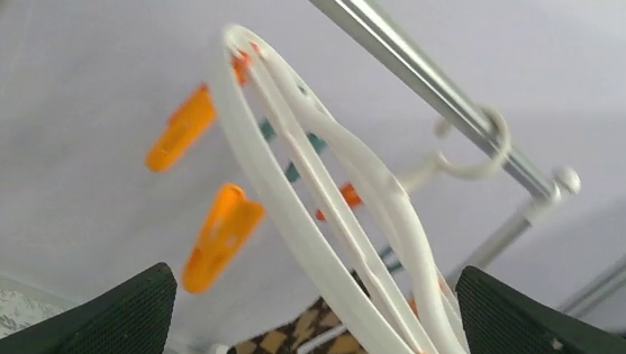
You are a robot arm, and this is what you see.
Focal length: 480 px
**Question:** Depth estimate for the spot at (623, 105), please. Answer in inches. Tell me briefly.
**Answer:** Around 27.8 inches.

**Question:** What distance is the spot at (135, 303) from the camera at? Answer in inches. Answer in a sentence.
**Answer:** It's roughly 4.6 inches from the lens.

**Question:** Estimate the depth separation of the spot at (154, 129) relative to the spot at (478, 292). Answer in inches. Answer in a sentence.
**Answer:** The spot at (154, 129) is 17.5 inches farther back.

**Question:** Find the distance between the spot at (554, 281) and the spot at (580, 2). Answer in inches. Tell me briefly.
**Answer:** 20.4 inches

